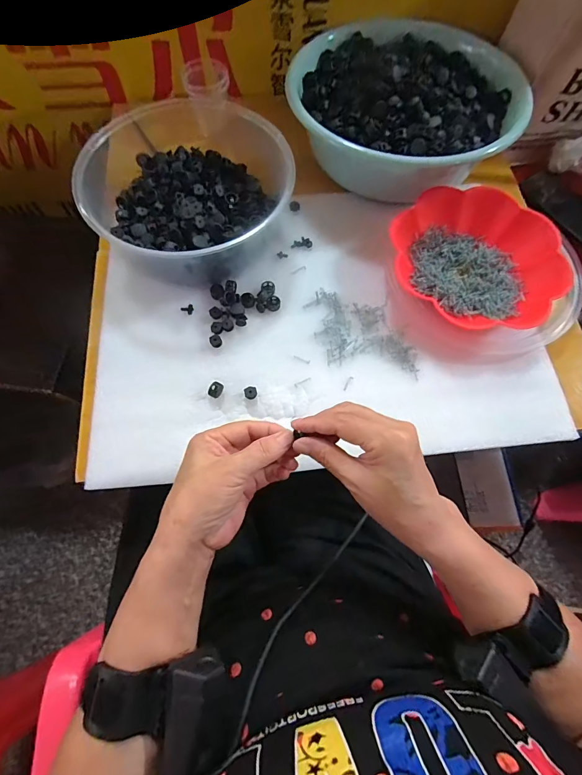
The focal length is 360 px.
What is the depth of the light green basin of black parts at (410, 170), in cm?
49.6
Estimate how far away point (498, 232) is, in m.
0.421
